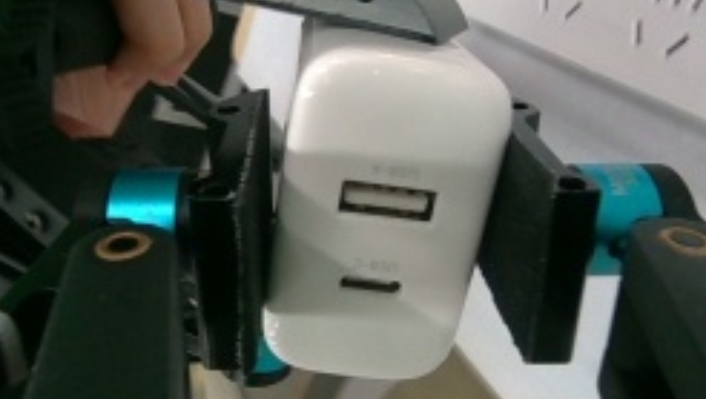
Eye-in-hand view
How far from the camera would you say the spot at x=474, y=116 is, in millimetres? Its depth is about 81 millimetres.
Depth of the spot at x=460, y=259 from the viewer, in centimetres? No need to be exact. Looks like 9 centimetres.
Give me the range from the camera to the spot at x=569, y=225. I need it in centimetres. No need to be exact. I'd estimate 8 centimetres.
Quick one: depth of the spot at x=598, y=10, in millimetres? The spot at x=598, y=10 sits about 207 millimetres away.
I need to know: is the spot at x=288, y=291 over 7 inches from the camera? no
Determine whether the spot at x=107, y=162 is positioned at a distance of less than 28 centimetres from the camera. yes
